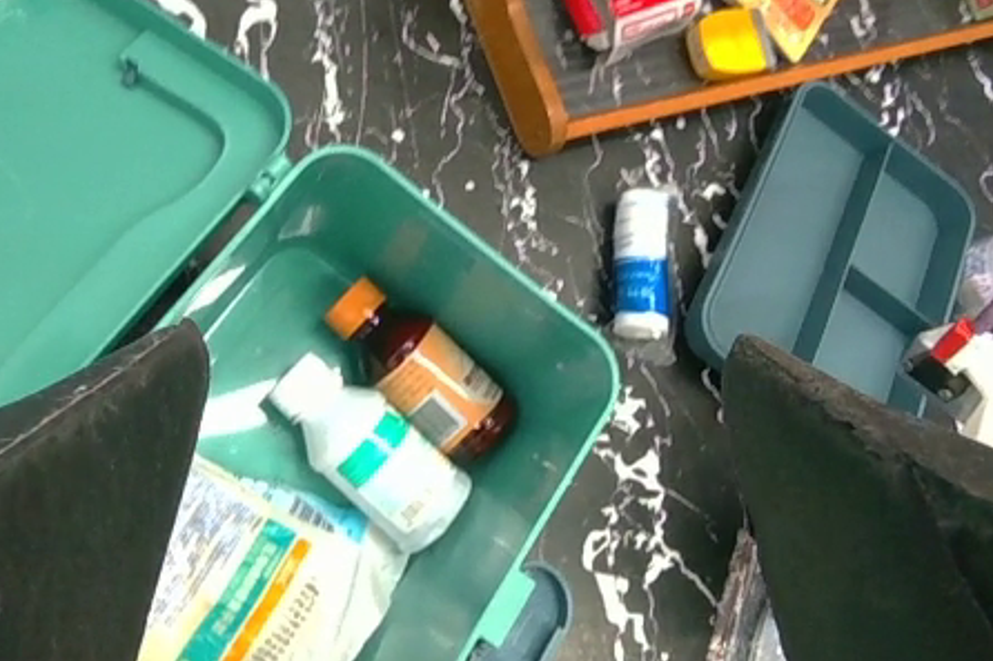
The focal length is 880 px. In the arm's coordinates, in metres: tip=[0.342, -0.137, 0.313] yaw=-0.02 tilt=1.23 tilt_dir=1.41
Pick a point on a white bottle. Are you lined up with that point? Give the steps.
White bottle: at (364, 446)
Where the gripper would land if lowered straight down: (242, 466)
Gap right in the picture ≈ 0.047 m
Gap up in the picture ≈ 0.007 m
Picture right, in the arm's axes = (cos(yaw), sin(yaw)) = (cos(-0.02), sin(-0.02)) = (1.000, -0.020)
Picture up, in the arm's axes = (-sin(yaw), cos(yaw)) = (0.020, 1.000)
Move = gap right × picture right + gap up × picture up = 0.047 × (1.000, -0.020) + 0.007 × (0.020, 1.000) = (0.047, 0.006) m
Goal = tip + move = (0.342, -0.137) + (0.047, 0.006) = (0.389, -0.131) m
Length of the move = √(0.047² + 0.006²) = 0.047 m
Lined up (within 0.02 m)? 0.047 ≥ 0.02, so no
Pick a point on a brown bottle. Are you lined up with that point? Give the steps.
Brown bottle: at (428, 377)
Where the gripper would land if lowered straight down: (242, 466)
Gap right in the picture ≈ 0.076 m
Gap up in the picture ≈ 0.040 m
Picture right, in the arm's axes = (cos(yaw), sin(yaw)) = (cos(-0.02), sin(-0.02)) = (1.000, -0.020)
Picture up, in the arm's axes = (-sin(yaw), cos(yaw)) = (0.020, 1.000)
Move = gap right × picture right + gap up × picture up = 0.076 × (1.000, -0.020) + 0.040 × (0.020, 1.000) = (0.077, 0.038) m
Goal = tip + move = (0.342, -0.137) + (0.077, 0.038) = (0.419, -0.099) m
Length of the move = √(0.077² + 0.038²) = 0.086 m
Lined up (within 0.02 m)? 0.086 ≥ 0.02, so no
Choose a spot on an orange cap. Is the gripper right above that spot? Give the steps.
Orange cap: at (364, 299)
Where the gripper would land if lowered straight down: (242, 466)
Gap right in the picture ≈ 0.045 m
Gap up in the picture ≈ 0.076 m
Picture right, in the arm's axes = (cos(yaw), sin(yaw)) = (cos(-0.02), sin(-0.02)) = (1.000, -0.020)
Picture up, in the arm's axes = (-sin(yaw), cos(yaw)) = (0.020, 1.000)
Move = gap right × picture right + gap up × picture up = 0.045 × (1.000, -0.020) + 0.076 × (0.020, 1.000) = (0.047, 0.075) m
Goal = tip + move = (0.342, -0.137) + (0.047, 0.075) = (0.389, -0.062) m
Length of the move = √(0.047² + 0.075²) = 0.089 m
Lined up (within 0.02 m)? 0.089 ≥ 0.02, so no
